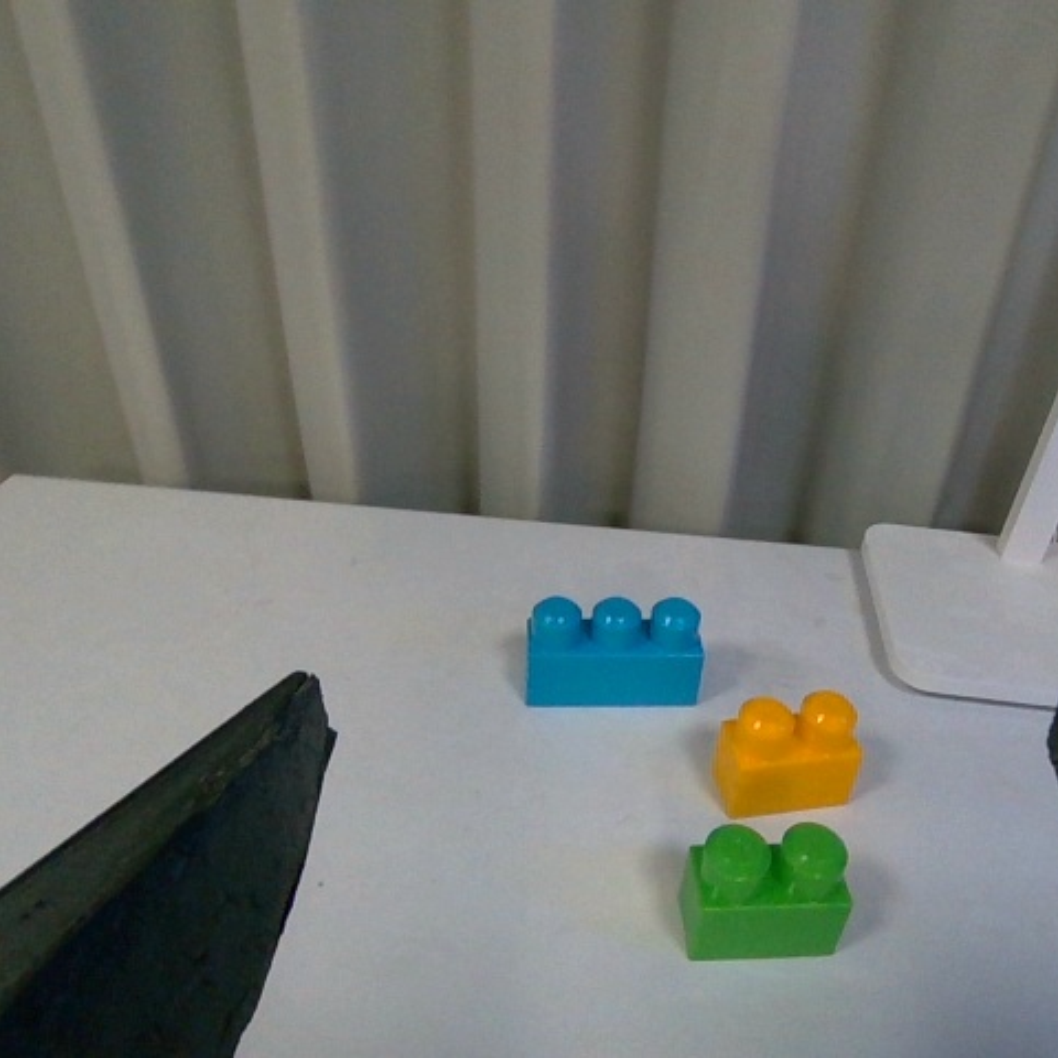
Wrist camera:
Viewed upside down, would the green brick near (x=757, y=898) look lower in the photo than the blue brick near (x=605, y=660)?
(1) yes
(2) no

(2)

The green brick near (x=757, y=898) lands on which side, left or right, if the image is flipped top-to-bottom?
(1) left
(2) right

(2)

